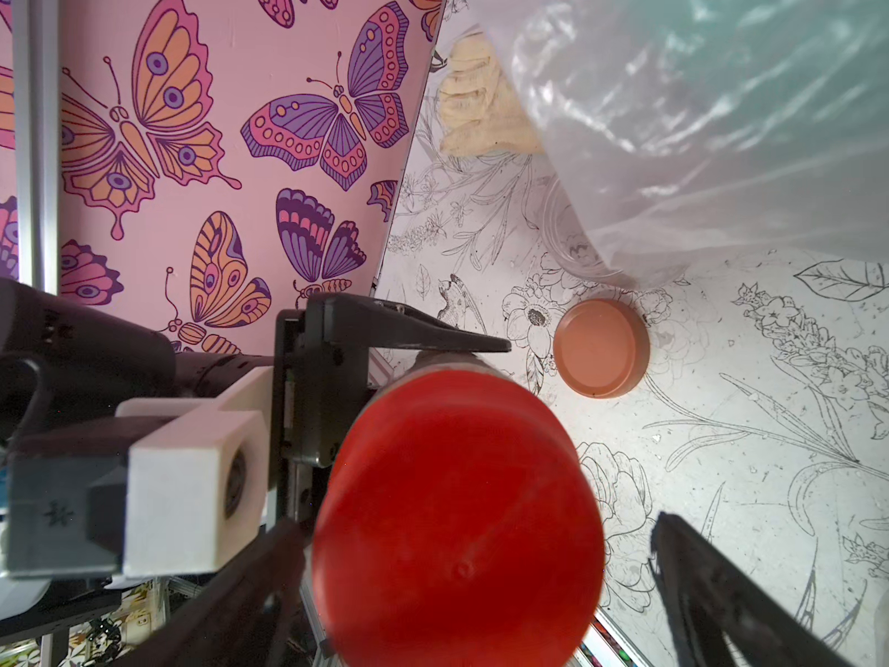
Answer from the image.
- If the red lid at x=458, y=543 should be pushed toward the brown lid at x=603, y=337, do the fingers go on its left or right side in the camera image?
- left
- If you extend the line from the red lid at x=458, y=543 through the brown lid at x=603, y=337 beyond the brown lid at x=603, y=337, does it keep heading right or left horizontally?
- right
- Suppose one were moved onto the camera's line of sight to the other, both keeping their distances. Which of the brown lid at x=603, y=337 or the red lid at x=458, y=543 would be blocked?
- the brown lid
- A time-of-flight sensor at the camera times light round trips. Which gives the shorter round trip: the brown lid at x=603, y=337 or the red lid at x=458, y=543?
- the red lid
